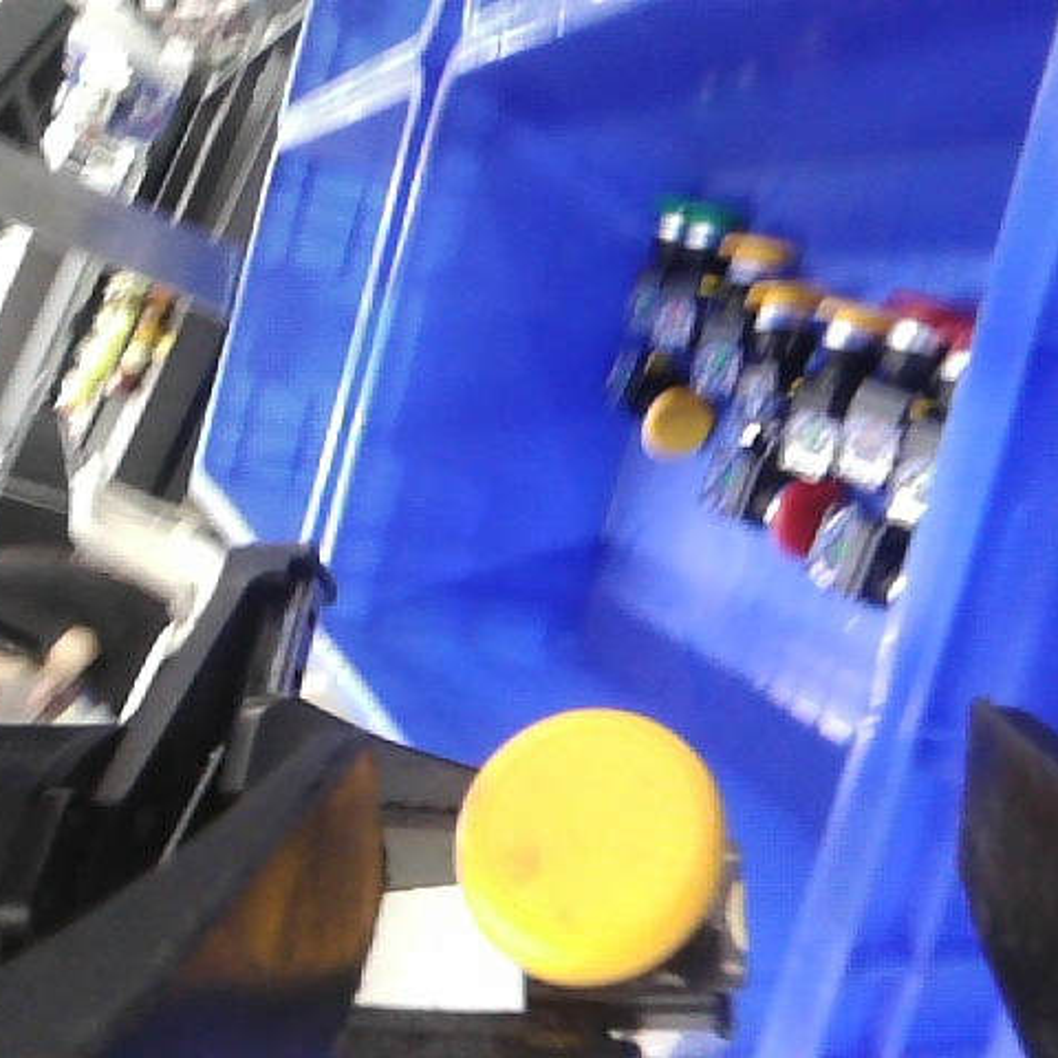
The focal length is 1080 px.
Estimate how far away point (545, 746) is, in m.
0.147
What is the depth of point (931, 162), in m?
0.451
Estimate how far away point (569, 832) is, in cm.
14.0
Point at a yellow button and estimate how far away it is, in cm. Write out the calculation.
Location: (594, 838)
Endpoints: (495, 942), (690, 748)
Span in the image = sqrt((690 - 495)^2 + (942 - 748)^2) = 275 px
Physical span: about 3.4 cm
Depth = focal length * physical span / span in the image = 1080 * 3.4 / 275 = 13.4 cm
